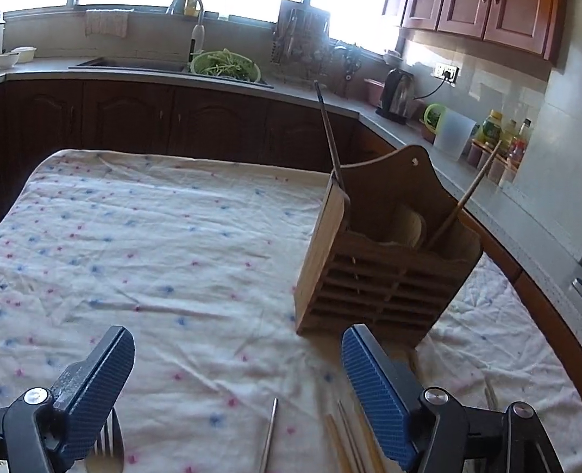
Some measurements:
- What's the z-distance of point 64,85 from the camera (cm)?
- roughly 92.8 cm
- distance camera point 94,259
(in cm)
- roughly 30.3 cm
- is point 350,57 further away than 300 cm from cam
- nope
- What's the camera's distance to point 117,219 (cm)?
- roughly 37.2 cm
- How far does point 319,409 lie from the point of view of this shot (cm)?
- roughly 24.5 cm
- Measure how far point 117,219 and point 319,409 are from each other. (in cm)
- roughly 31.4 cm
